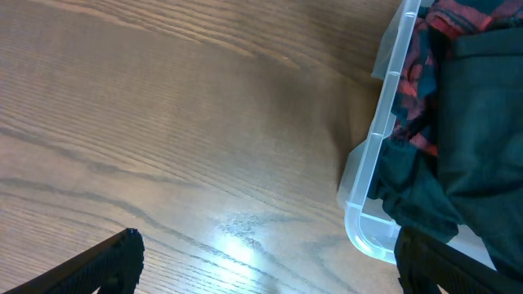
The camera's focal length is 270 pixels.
fingertips to the plaid cloth located at (413, 73) = 0.203 metres
